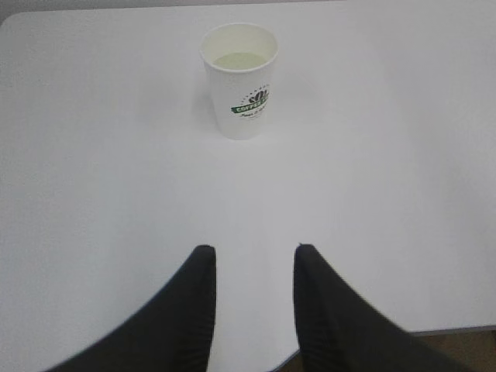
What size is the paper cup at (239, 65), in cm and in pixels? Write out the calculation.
Actual size ≈ 13.3 cm
Opposite edges: (239, 23), (239, 139)
Size in pixels = 139 - 23 = 116 px
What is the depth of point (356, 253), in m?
0.380
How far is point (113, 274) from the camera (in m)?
0.370
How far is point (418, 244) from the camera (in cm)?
38.6
